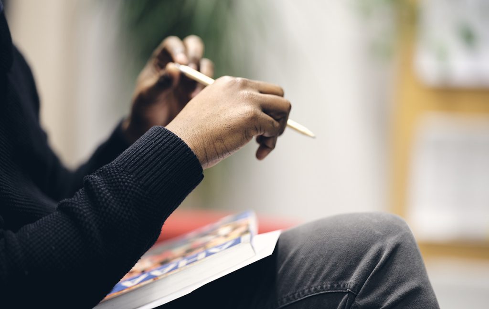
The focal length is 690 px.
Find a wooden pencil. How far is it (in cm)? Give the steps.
Position in the image: (210, 81)
Edges: (175, 64), (314, 136)
Span in the image = √((314 - 175)² + (136 - 64)²) = 157 px
True span ≈ 16.0 cm
Distance = focal length × true span / span in the image = 690 × 16.0 / 157 = 70.3 cm
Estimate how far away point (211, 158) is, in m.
0.60
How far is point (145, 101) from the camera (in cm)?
80.4
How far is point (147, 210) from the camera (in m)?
0.56
